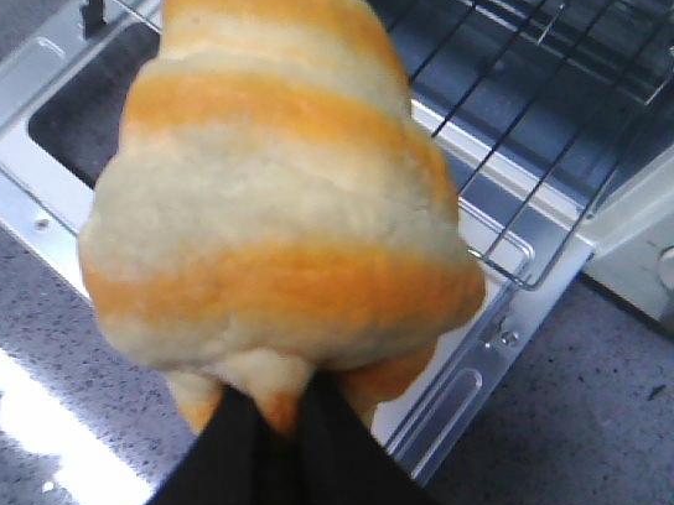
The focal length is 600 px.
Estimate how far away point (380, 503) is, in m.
0.071
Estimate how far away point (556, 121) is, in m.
0.315
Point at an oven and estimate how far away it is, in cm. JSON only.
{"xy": [540, 64], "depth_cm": 33.3}
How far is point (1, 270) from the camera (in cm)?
31.9
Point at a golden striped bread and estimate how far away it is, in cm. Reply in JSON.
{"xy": [270, 240], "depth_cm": 9.2}
